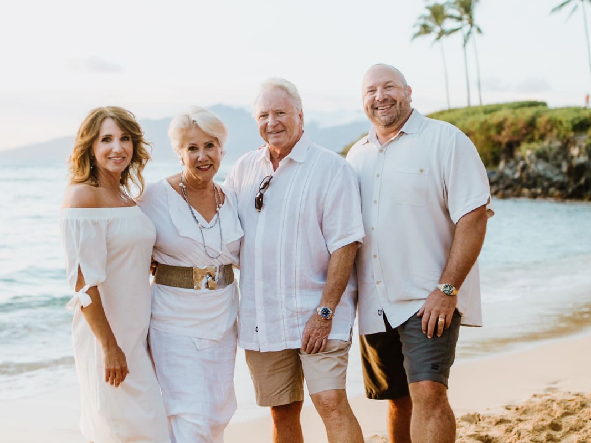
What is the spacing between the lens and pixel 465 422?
183 inches

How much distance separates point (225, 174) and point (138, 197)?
39248 millimetres

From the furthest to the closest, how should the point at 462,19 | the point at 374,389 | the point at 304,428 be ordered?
the point at 462,19, the point at 304,428, the point at 374,389

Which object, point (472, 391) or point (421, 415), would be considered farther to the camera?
point (472, 391)

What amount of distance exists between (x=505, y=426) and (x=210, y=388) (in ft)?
7.46

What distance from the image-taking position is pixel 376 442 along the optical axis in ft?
14.3

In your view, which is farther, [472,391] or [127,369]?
[472,391]

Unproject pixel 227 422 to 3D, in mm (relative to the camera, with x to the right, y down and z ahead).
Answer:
(-350, 1033, 3339)

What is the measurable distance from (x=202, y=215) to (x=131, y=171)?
1.46ft

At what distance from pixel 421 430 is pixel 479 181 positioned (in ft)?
4.08

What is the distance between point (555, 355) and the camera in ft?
21.8

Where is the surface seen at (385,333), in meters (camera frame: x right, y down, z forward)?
(0.49, 0.60, 3.52)

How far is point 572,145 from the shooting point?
1204 inches

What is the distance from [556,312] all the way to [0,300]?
27.1 ft

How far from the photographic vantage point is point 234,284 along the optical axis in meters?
3.50

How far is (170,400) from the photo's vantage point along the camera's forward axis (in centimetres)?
324

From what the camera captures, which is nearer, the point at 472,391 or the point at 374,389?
the point at 374,389

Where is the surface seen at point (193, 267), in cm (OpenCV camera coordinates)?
(-52, 23, 328)

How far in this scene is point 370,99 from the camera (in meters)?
3.51

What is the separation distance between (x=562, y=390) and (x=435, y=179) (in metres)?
3.08

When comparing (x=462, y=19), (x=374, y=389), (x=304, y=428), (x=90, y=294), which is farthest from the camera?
(x=462, y=19)

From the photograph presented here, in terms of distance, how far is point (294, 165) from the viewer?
134 inches

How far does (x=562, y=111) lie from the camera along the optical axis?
33.9m
